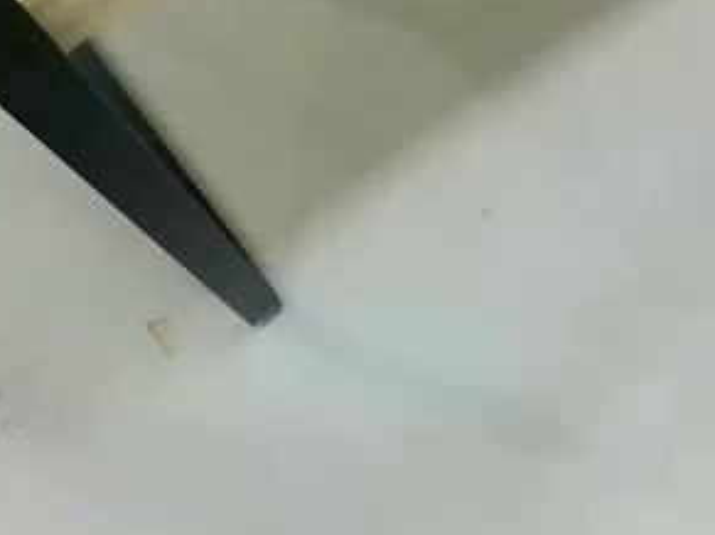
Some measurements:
(1) What depth does the camera see the pale tabletop at (482, 413) at? Answer in meters.
Solution: 0.241 meters
(2) What is the depth value of pixel (25, 182)? Answer in meters.
Solution: 0.278 meters
(3) Is pixel (256, 494) nearer than 0.1 meters to the camera or not? Write 1 for yes and 0 for no.
Solution: 0
(4) Find the distance between pixel (470, 192) and the camera. Answer in meters.
Solution: 0.258 meters
(5) How far does the camera sit from pixel (116, 84)? Answer in meters.
Solution: 0.280 meters
